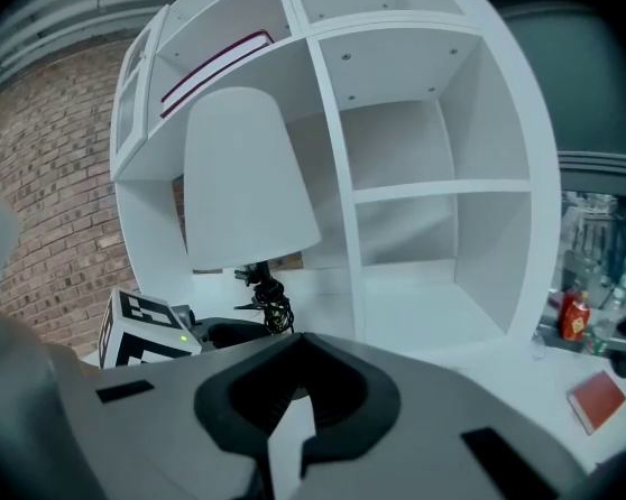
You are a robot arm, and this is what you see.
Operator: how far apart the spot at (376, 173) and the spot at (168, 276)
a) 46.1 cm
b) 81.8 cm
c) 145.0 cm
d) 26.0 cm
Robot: b) 81.8 cm
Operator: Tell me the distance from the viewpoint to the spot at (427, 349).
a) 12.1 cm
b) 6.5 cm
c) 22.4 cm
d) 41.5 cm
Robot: c) 22.4 cm
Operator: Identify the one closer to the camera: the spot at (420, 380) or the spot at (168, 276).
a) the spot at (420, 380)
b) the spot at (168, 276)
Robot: a) the spot at (420, 380)
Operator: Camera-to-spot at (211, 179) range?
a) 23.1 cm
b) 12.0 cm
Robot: b) 12.0 cm
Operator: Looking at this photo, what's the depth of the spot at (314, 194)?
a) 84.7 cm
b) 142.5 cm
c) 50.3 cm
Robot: a) 84.7 cm
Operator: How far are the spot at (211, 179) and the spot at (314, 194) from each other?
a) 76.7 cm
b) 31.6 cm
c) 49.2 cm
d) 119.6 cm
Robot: a) 76.7 cm
